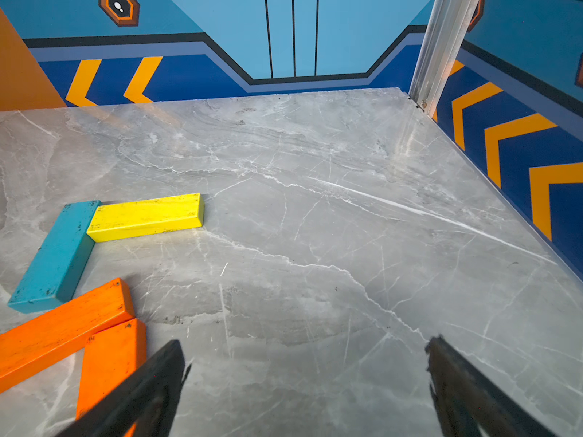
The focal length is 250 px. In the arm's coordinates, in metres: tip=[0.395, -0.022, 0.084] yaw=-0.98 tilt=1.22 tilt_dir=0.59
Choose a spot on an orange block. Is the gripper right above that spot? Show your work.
Orange block: pixel (23, 351)
Going straight down, the gripper lands at: (306, 391)
Gap right in the picture ≈ -0.173 m
Gap up in the picture ≈ 0.015 m
Picture right, in the arm's axes = (cos(yaw), sin(yaw)) = (cos(-0.98), sin(-0.98)) = (0.557, -0.830)
Picture up, in the arm's axes = (-sin(yaw), cos(yaw)) = (0.830, 0.557)
Move = gap right × picture right + gap up × picture up = -0.173 × (0.557, -0.830) + 0.015 × (0.830, 0.557) = (-0.084, 0.152) m
Target = tip + move = (0.395, -0.022) + (-0.084, 0.152) = (0.311, 0.130) m
Length of the move = √((-0.084)² + 0.152²) = 0.174 m
Lined up (within 0.02 m)? 0.174 ≥ 0.02, so no
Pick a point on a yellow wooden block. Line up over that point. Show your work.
Yellow wooden block: pixel (133, 219)
Going straight down, the gripper lands at: (306, 391)
Gap right in the picture ≈ -0.153 m
Gap up in the picture ≈ 0.112 m
Picture right, in the arm's axes = (cos(yaw), sin(yaw)) = (cos(-0.98), sin(-0.98)) = (0.557, -0.830)
Picture up, in the arm's axes = (-sin(yaw), cos(yaw)) = (0.830, 0.557)
Move = gap right × picture right + gap up × picture up = -0.153 × (0.557, -0.830) + 0.112 × (0.830, 0.557) = (0.008, 0.189) m
Target = tip + move = (0.395, -0.022) + (0.008, 0.189) = (0.403, 0.167) m
Length of the move = √(0.008² + 0.189²) = 0.189 m
Lined up before moving (within 0.02 m)? 0.189 ≥ 0.02, so no
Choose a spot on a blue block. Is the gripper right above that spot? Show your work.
Blue block: pixel (45, 288)
Going straight down, the gripper lands at: (306, 391)
Gap right in the picture ≈ -0.188 m
Gap up in the picture ≈ 0.052 m
Picture right, in the arm's axes = (cos(yaw), sin(yaw)) = (cos(-0.98), sin(-0.98)) = (0.557, -0.830)
Picture up, in the arm's axes = (-sin(yaw), cos(yaw)) = (0.830, 0.557)
Move = gap right × picture right + gap up × picture up = -0.188 × (0.557, -0.830) + 0.052 × (0.830, 0.557) = (-0.062, 0.185) m
Target = tip + move = (0.395, -0.022) + (-0.062, 0.185) = (0.333, 0.163) m
Length of the move = √((-0.062)² + 0.185²) = 0.195 m
Lined up (within 0.02 m)? 0.195 ≥ 0.02, so no
